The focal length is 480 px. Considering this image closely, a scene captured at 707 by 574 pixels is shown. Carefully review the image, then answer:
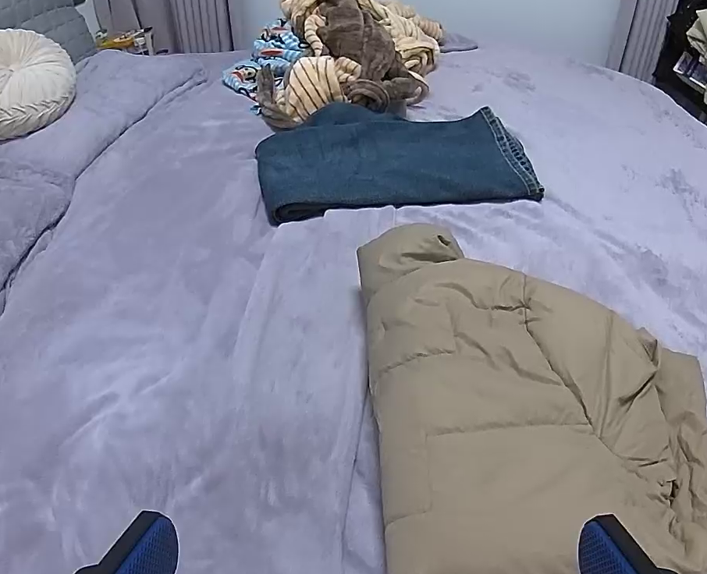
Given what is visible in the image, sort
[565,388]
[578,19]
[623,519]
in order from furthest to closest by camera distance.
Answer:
[578,19]
[565,388]
[623,519]

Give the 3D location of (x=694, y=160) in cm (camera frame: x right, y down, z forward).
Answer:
(78.8, -34.2, 91.1)

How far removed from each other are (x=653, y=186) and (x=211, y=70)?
3.937 ft

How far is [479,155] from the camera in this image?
2.518 feet

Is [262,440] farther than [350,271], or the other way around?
[350,271]

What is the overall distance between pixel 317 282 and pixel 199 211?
230 millimetres

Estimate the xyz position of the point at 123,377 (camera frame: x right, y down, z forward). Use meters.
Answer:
(-0.243, 0.087, 0.463)

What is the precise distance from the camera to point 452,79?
3.666ft

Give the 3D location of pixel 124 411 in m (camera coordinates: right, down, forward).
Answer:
(-0.229, 0.114, 0.429)

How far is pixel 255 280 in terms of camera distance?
56.1cm

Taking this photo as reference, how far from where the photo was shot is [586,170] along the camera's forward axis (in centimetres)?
82.8

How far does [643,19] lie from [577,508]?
6.530 feet

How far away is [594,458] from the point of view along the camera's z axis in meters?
0.306

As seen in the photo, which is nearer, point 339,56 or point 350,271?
point 350,271

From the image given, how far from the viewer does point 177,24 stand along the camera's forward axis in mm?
1722

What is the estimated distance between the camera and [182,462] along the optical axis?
39.8 centimetres

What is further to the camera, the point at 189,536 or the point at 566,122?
the point at 566,122

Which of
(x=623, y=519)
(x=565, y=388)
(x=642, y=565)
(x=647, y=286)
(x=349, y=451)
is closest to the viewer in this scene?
(x=642, y=565)

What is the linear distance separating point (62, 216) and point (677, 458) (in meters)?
0.998

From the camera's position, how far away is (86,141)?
3.076ft

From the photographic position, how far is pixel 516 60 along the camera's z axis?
1287 mm

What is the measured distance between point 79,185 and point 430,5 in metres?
1.534

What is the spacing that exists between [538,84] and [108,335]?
116.8 cm
